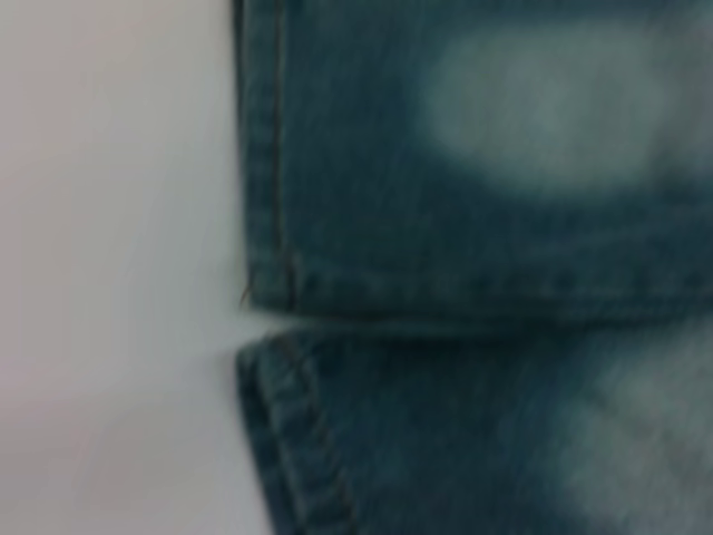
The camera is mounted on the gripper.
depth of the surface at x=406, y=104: 31.1 cm
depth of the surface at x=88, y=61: 32.7 cm
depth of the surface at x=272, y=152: 30.3 cm
